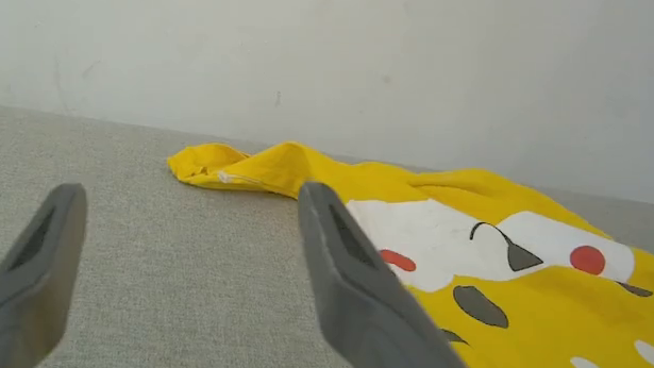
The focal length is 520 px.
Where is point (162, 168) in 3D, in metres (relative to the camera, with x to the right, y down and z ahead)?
(-0.123, -0.010, 0.386)

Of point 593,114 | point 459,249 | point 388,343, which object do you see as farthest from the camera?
point 593,114

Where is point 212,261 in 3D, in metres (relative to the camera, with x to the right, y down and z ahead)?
(-0.067, 0.045, 0.308)

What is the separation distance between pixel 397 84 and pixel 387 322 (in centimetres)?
60.3

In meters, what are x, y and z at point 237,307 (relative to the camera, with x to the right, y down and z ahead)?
(-0.047, 0.065, 0.284)

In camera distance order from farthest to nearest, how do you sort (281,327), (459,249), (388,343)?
(459,249) > (281,327) > (388,343)

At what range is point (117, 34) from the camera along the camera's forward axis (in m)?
0.546

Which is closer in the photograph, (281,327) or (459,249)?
(281,327)

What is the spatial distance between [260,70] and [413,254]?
1.079ft

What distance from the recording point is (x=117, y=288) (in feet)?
0.879

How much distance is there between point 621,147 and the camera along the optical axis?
0.785m

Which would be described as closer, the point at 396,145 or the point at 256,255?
the point at 256,255

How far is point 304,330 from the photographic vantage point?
28.7 cm

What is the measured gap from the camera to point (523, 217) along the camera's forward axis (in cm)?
44.1

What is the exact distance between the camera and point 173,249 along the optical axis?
12.15 inches

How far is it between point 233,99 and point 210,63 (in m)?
0.054

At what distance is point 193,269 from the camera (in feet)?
0.979

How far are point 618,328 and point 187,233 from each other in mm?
259

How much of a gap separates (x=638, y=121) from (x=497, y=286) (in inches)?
20.74

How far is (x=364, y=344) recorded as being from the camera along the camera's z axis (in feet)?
0.264

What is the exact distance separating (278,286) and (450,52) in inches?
17.34

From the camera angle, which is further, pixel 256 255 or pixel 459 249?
pixel 459 249

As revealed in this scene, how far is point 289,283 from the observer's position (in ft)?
1.025
